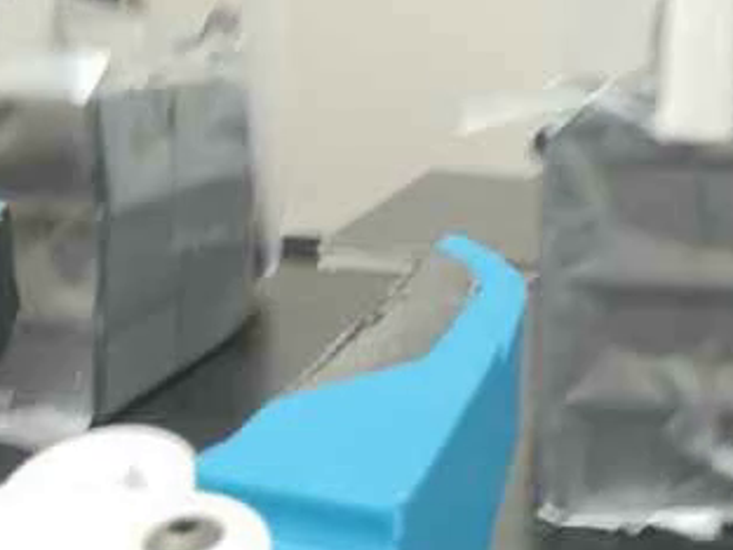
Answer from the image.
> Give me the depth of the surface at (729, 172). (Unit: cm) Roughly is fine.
About 26 cm.
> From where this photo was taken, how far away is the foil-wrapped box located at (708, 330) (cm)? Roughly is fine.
About 28 cm.
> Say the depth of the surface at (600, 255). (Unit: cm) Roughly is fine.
About 28 cm.
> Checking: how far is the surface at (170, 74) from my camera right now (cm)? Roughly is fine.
About 38 cm.
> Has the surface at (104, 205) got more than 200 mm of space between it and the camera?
Yes.
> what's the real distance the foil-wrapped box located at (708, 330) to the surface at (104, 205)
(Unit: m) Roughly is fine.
About 0.19 m.
